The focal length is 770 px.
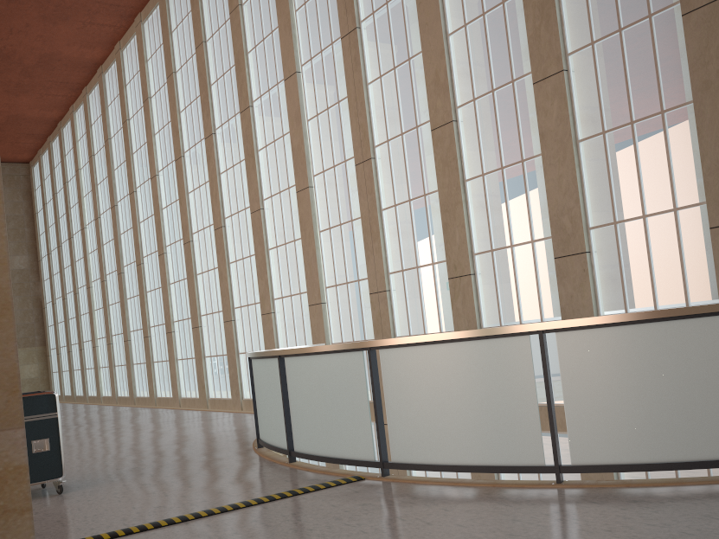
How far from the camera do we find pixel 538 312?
618 inches

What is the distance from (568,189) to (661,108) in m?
2.30

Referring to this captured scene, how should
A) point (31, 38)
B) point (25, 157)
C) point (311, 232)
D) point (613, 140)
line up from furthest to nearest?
point (25, 157) > point (31, 38) > point (311, 232) > point (613, 140)

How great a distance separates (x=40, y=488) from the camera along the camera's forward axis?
474 inches

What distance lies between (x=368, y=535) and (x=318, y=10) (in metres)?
18.3

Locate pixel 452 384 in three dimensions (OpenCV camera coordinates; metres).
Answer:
(1.09, 1.35, 8.95)

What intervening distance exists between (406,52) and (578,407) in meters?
12.9

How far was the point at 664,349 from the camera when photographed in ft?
25.7

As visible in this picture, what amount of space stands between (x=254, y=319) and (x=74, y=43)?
1922 centimetres

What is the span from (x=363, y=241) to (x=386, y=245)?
87 centimetres

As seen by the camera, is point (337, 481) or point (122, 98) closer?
point (337, 481)

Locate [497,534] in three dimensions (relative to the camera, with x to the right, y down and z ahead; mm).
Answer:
(1195, 2300, 6553)

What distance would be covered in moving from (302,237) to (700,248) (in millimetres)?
13091

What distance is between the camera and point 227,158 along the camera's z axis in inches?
1108

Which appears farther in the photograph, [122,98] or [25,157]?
[25,157]

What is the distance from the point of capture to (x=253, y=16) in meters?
25.8

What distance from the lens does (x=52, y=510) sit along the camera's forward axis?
32.7 feet

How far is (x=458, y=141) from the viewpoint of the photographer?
17.5m

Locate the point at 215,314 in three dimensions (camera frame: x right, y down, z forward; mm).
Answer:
(-5641, 1763, 29842)

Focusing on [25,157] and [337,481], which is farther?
[25,157]

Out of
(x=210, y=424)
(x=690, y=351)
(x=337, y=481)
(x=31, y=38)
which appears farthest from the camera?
(x=31, y=38)

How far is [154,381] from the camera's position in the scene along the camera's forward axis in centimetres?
3617

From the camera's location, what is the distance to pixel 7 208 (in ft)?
184
